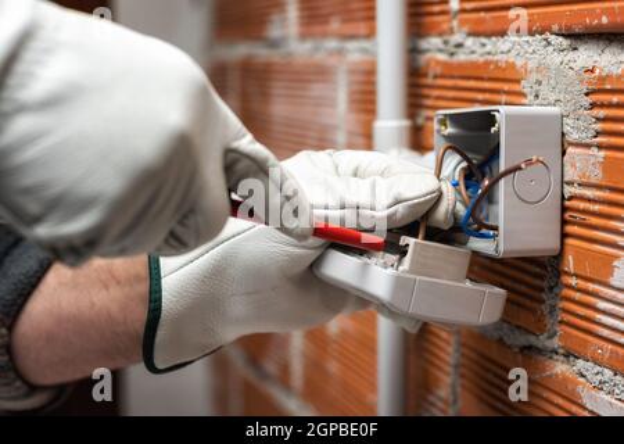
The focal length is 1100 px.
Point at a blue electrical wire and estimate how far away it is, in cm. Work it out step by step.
Pixel: (470, 208)
Edge pixels: (468, 181), (477, 237)
Span in the image = sqrt((477 - 468)^2 + (237 - 181)^2) = 57 px
Real span ≈ 3.0 cm
Distance = focal length * real span / span in the image = 1100 * 3.0 / 57 = 57.9 cm
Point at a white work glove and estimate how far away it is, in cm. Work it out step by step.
Pixel: (276, 262)
Edge pixels: (143, 348), (423, 168)
Span in the image = sqrt((423 - 143)^2 + (348 - 168)^2) = 333 px
Real span ≈ 18.1 cm
Distance = focal length * real span / span in the image = 1100 * 18.1 / 333 = 59.8 cm
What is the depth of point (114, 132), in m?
0.432
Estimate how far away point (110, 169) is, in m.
0.430
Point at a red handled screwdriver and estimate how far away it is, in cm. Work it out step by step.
Pixel: (330, 232)
Edge pixels: (232, 208), (384, 246)
Span in the image = sqrt((384 - 232)^2 + (246 - 208)^2) = 157 px
Real span ≈ 7.5 cm
Distance = focal length * real span / span in the image = 1100 * 7.5 / 157 = 52.5 cm
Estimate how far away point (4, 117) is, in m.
0.430
